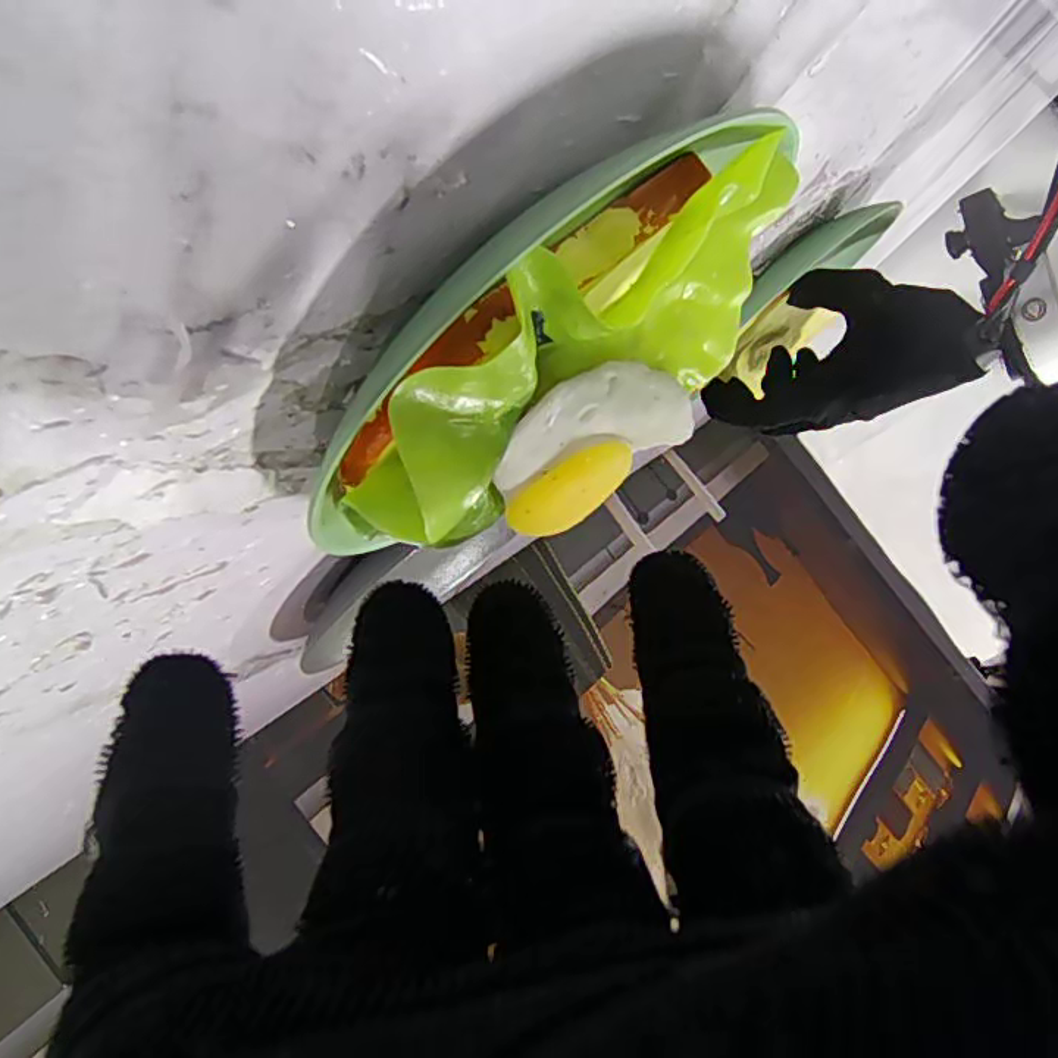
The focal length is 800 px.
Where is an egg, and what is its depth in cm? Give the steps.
Pixel: (610, 413)
Opposite edges: (505, 501), (670, 375)
Apparent size = √((670 - 505)² + (501 - 375)²) = 208 px
Actual size ≈ 6.2 cm
Depth = focal length · actual size / apparent size = 800 · 6.2 / 208 = 23.8 cm
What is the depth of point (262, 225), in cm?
13.2
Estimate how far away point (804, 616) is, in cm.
110.4
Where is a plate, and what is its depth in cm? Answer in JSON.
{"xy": [714, 137], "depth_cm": 19.4}
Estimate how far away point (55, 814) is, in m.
0.371
